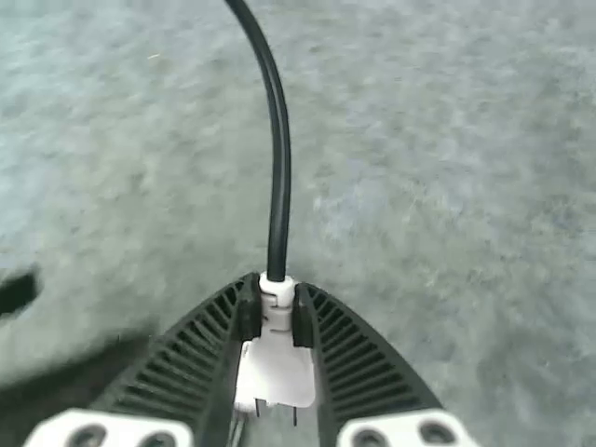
What's the distance from my viewpoint to the point at (41, 81)? Answer in a sentence. -> I'd estimate 8.7 in.
How far away from the viewer does the point at (574, 68) sit? Tell me briefly. -> Close to 7.8 in.
Tell me the distance from the viewpoint to the point at (147, 112). Tell me briefly. -> Roughly 8.4 in.
